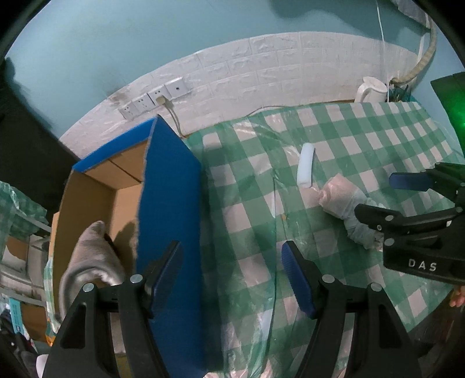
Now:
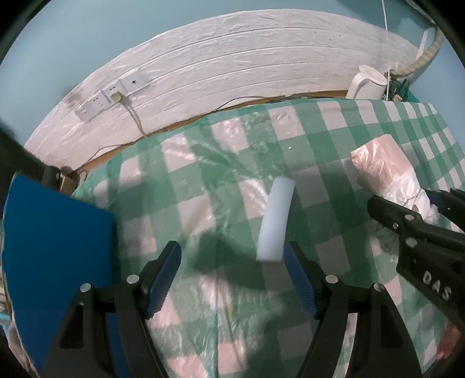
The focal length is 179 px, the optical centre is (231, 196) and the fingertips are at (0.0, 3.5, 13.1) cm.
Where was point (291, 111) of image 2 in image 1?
[310, 110]
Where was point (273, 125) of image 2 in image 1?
[300, 118]
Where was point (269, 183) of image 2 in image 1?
[300, 149]
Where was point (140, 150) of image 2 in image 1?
[217, 129]
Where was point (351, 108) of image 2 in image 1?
[346, 108]
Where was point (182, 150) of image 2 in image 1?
[247, 129]
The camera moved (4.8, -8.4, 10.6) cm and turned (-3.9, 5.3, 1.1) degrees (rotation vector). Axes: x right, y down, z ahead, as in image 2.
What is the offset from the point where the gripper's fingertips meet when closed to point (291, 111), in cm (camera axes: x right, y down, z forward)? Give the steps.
Same point in image 1: (310, 110)
Lens distortion: too large to triangulate
Estimated depth ~ 16.5 cm
Right of the camera ~ 6.3 cm
Down from the camera ~ -8.9 cm
From the fingertips = (right, down, depth) - fingertips = (6.3, -8.9, 16.5) - (0.0, 3.5, 13.1) = (6.3, -12.4, 3.4) cm
Between the fingers? no
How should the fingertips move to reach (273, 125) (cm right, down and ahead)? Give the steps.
Same point in image 1: (300, 118)
Lens distortion: too large to triangulate
Estimated depth ~ 16.6 cm
Right of the camera ~ 4.2 cm
Down from the camera ~ -7.1 cm
From the fingertips = (right, down, depth) - fingertips = (4.2, -7.1, 16.6) - (0.0, 3.5, 13.1) = (4.2, -10.6, 3.5) cm
Between the fingers? no
